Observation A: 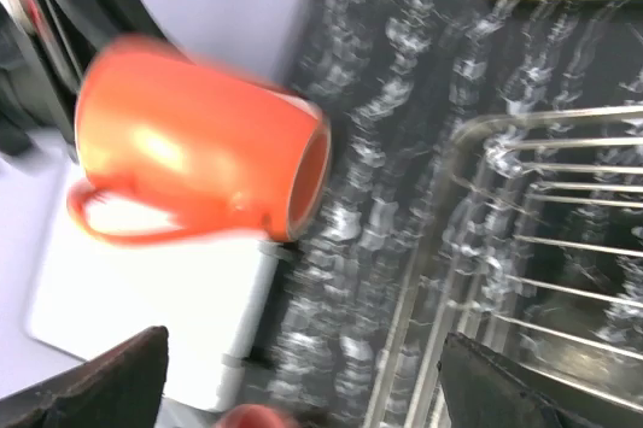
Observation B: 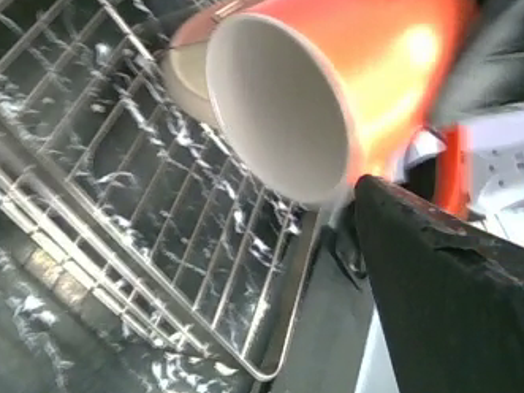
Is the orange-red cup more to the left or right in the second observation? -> right
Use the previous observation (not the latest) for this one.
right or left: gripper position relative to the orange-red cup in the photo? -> right
